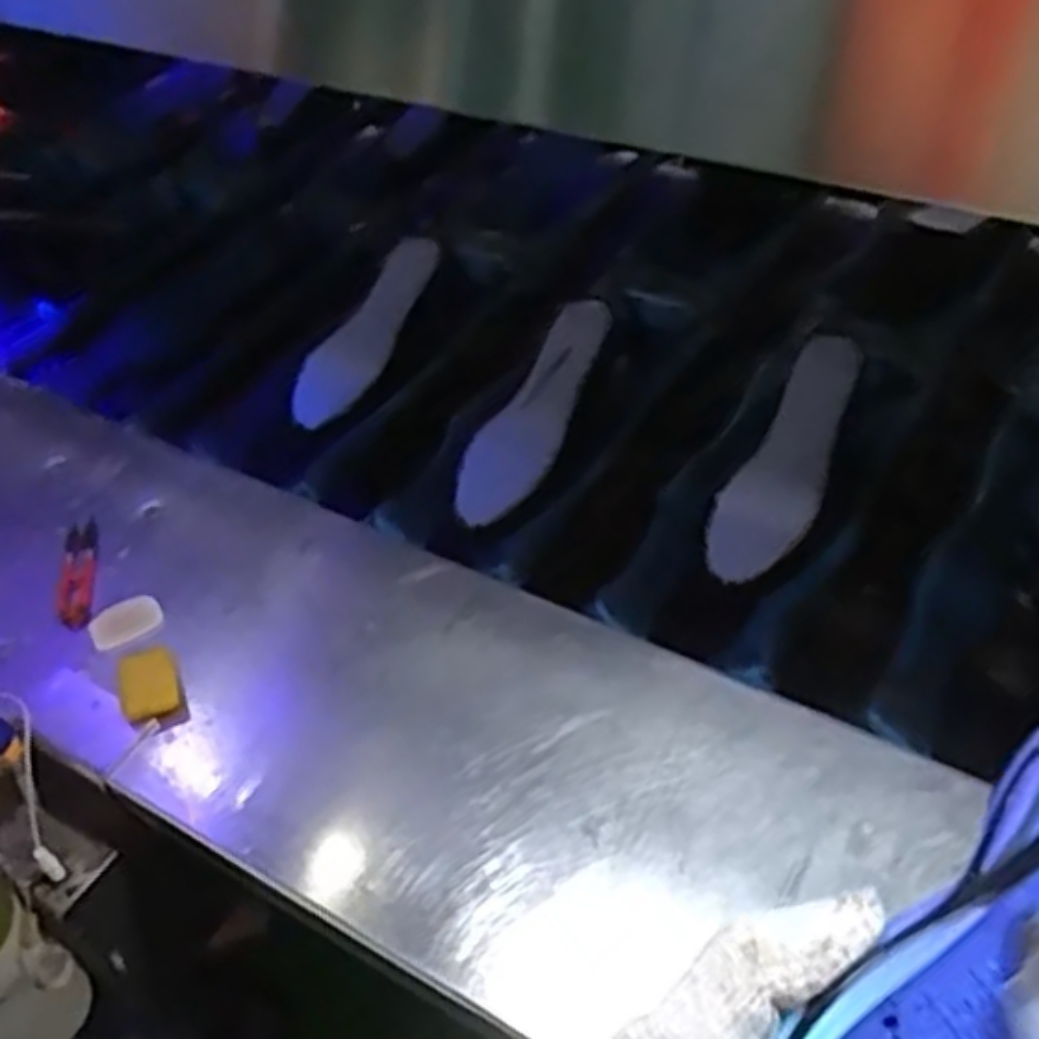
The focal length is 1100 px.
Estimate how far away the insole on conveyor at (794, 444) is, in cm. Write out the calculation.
Endpoints: (859, 349), (722, 582)
True span: about 19.3 cm
Span in pixels = sqrt((859 - 722)^2 + (582 - 349)^2) = 270 px
Distance = focal length * true span / span in pixels = 1100 * 19.3 / 270 = 78.6 cm
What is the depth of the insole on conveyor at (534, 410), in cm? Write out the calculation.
Endpoints: (609, 310), (462, 521)
True span: about 20.0 cm
Span in pixels = sqrt((609 - 462)^2 + (521 - 310)^2) = 257 px
Distance = focal length * true span / span in pixels = 1100 * 20.0 / 257 = 85.6 cm
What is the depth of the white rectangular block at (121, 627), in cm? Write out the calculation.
Endpoints: (90, 639), (161, 606)
True span: about 5.2 cm
Span in pixels = sqrt((161 - 90)^2 + (639 - 606)^2) = 78 px
Distance = focal length * true span / span in pixels = 1100 * 5.2 / 78 = 73.3 cm
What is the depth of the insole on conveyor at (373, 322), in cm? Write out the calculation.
Endpoints: (438, 246), (296, 424)
True span: about 19.8 cm
Span in pixels = sqrt((438 - 296)^2 + (424 - 246)^2) = 228 px
Distance = focal length * true span / span in pixels = 1100 * 19.8 / 228 = 95.5 cm
